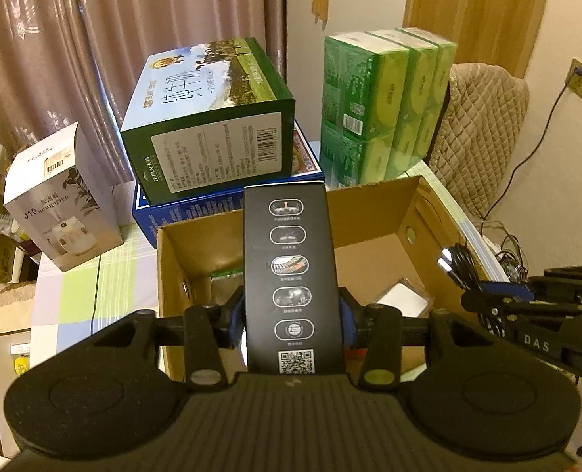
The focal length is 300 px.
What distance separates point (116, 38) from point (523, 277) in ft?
5.678

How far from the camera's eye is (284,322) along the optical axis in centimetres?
11.9

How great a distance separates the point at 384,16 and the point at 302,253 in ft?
1.961

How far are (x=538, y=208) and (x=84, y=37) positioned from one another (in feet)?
5.777

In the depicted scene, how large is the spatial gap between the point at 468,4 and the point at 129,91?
51.21 inches

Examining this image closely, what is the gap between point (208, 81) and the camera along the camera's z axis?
32.9cm

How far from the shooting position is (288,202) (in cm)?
13.8

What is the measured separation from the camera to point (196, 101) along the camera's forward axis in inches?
11.69

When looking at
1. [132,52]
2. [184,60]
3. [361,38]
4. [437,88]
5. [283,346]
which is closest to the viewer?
[283,346]

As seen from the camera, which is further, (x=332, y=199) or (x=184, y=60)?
(x=184, y=60)

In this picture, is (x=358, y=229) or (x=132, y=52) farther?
(x=132, y=52)

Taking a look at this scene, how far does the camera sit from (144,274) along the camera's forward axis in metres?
0.409

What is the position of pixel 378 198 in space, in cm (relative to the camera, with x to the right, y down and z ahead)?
(11.2, -4.7, 36.6)

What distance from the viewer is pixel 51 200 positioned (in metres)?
0.302

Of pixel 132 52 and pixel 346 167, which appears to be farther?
pixel 132 52

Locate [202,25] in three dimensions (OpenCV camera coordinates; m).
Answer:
(-0.370, -0.861, 0.952)

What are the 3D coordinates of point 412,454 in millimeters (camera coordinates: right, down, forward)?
(21, 39, 38)

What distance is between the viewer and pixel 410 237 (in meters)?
0.416

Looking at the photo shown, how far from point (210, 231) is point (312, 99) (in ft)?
2.805

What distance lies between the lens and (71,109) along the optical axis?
998 mm

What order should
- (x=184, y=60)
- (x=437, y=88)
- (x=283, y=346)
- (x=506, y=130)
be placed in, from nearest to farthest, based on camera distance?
(x=283, y=346), (x=184, y=60), (x=437, y=88), (x=506, y=130)

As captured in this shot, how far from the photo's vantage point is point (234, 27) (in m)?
0.992

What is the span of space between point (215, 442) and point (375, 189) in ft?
1.124
